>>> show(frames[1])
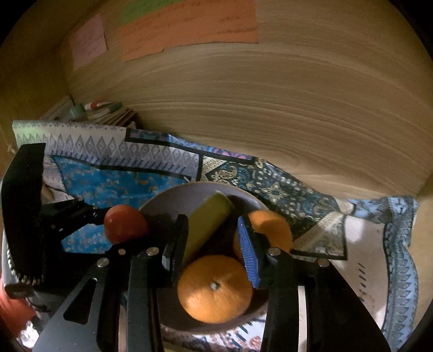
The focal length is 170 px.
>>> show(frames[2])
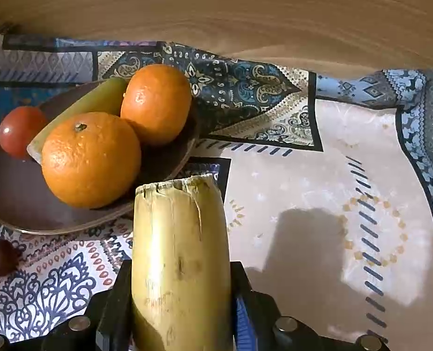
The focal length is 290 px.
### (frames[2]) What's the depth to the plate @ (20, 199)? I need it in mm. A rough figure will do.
189 millimetres.

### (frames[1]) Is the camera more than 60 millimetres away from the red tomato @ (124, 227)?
Yes.

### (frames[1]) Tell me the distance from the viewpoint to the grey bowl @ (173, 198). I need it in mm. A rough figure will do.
About 232 millimetres.

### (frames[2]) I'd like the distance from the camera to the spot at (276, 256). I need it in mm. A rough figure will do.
Approximately 164 millimetres.

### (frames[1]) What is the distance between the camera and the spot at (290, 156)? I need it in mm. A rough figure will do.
That's 208 millimetres.

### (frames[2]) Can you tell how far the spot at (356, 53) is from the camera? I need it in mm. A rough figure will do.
253 millimetres.

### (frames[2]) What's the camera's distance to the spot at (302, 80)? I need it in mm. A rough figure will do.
Estimated at 247 millimetres.

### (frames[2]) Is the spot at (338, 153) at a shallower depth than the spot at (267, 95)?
Yes.

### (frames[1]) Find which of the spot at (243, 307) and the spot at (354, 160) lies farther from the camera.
I think the spot at (354, 160).

